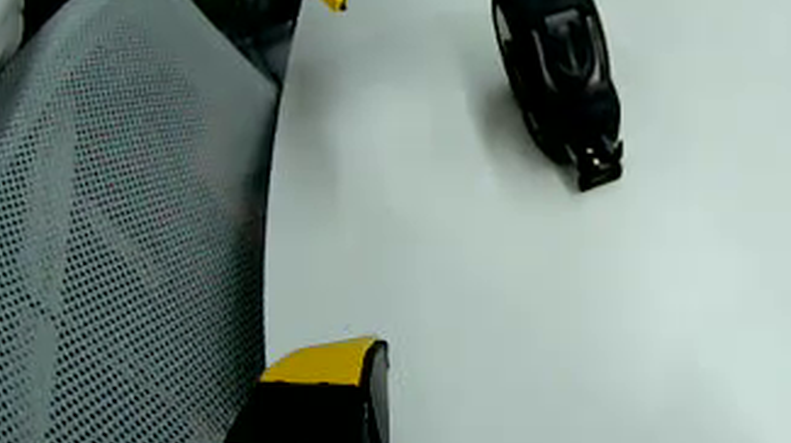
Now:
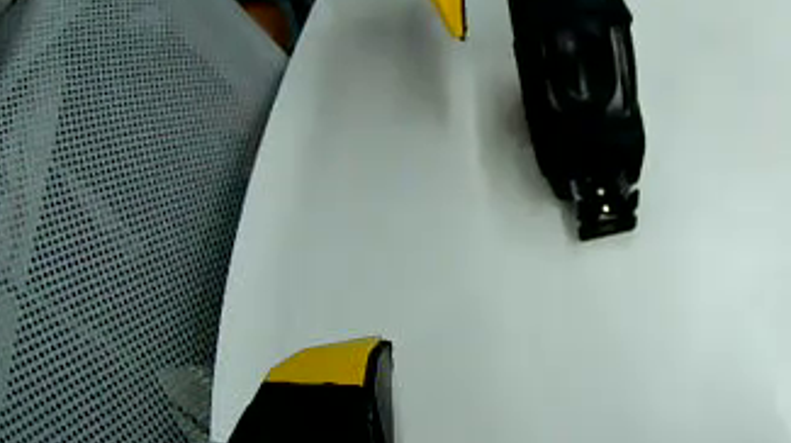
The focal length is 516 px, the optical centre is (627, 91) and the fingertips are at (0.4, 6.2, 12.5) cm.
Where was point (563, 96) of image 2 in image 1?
[556, 72]
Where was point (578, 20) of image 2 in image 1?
[561, 12]
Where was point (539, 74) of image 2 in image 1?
[531, 58]
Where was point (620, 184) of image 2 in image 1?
[605, 143]
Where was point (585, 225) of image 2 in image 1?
[581, 178]
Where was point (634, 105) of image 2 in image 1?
[608, 79]
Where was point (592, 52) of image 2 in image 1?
[576, 35]
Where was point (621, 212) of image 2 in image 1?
[610, 163]
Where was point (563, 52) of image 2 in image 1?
[554, 34]
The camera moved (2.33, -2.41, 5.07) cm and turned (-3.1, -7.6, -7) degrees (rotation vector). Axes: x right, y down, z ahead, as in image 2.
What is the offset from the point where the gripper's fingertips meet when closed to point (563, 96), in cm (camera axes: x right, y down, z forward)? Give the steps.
Same point in image 1: (556, 72)
Lens distortion: small
Corrected for the turn = (556, 72) rotated by (3.1, 7.6, 7) degrees = (629, 40)
Disparity in x = 629 - 563 = 66 px
Pixels from centre = 629 - 627 = 2 px
Depth = (focal length * move right - pixels from centre * move ahead) / disparity = (516 * 2.33 - 2 * 5.07) / 66 = (1202.28 - 10.14) / 66 = 1192.14 / 66 = 18.1 cm
Right of the camera = (x - centre x) * depth / focal length = (563 - 627) * 18.1 / 516 = -2.2 cm
Down from the camera = (y - centre y) * depth / focal length = (96 - 91) * 18.1 / 516 = 0.2 cm
From the fingertips = (right, down, depth) - fingertips = (-2.2, 0.2, 18.1) - (0.4, 6.2, 12.5) = (-2.6, -6.0, 5.6) cm
Would the fingertips close on that exact spot? no
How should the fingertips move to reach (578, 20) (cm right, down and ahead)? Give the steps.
Same point in image 1: (561, 12)
Lens distortion: small
Corrected for the turn = (561, 12) rotated by (3.1, 7.6, 7) degrees = (641, -19)
Disparity in x = 641 - 578 = 63 px
Pixels from centre = 641 - 627 = 14 px
Depth = (focal length * move right - pixels from centre * move ahead) / disparity = (516 * 2.33 - 14 * 5.07) / 63 = (1202.28 - 70.98) / 63 = 1131.3 / 63 = 18.0 cm
Right of the camera = (x - centre x) * depth / focal length = (578 - 627) * 18.0 / 516 = -1.7 cm
Down from the camera = (y - centre y) * depth / focal length = (20 - 91) * 18.0 / 516 = -2.5 cm
From the fingertips = (right, down, depth) - fingertips = (-1.7, -2.5, 18.0) - (0.4, 6.2, 12.5) = (-2.1, -8.7, 5.5) cm
Would the fingertips close on that exact spot? no
